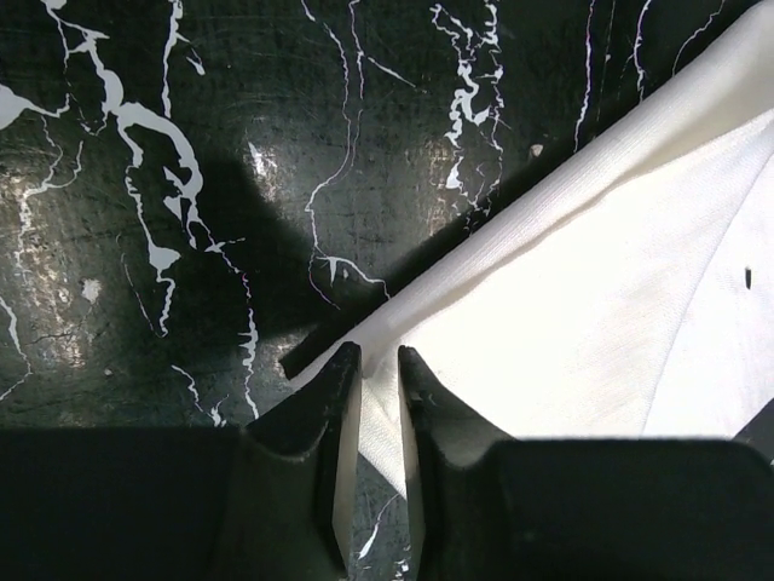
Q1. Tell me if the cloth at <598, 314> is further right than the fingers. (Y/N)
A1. Y

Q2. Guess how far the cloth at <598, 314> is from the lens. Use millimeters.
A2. ~203 millimeters

